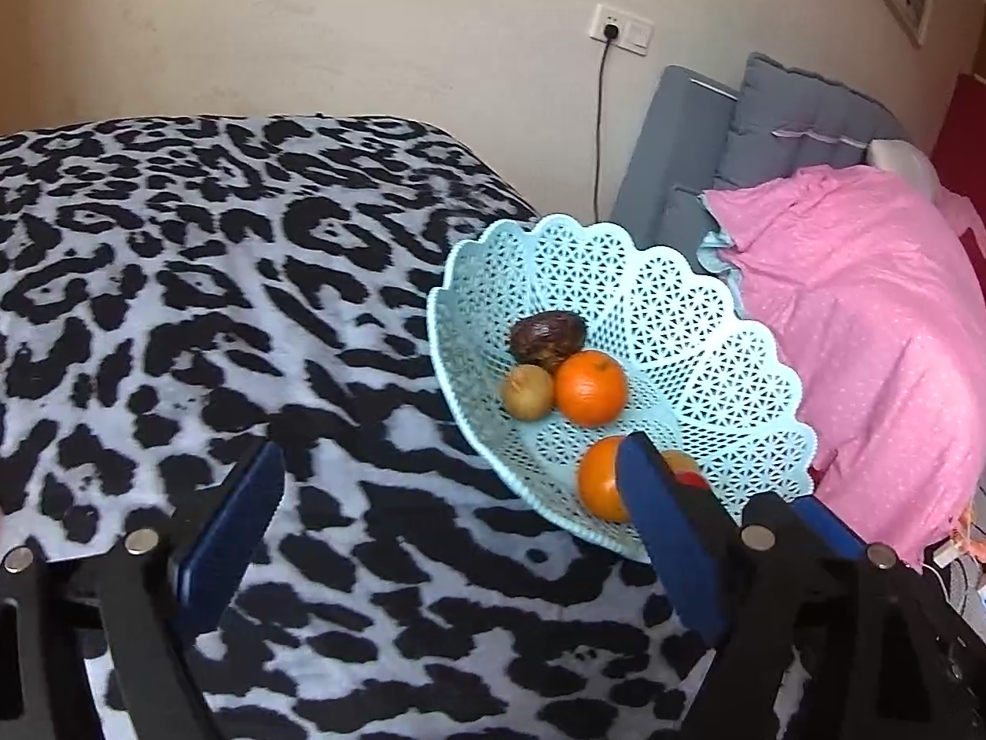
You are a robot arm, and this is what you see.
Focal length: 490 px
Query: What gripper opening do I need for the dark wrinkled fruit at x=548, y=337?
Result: 39 mm
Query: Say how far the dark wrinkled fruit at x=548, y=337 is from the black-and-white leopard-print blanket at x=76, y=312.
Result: 250 mm
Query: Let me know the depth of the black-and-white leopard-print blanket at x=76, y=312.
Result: 202 mm
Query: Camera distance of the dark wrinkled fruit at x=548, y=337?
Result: 237 mm
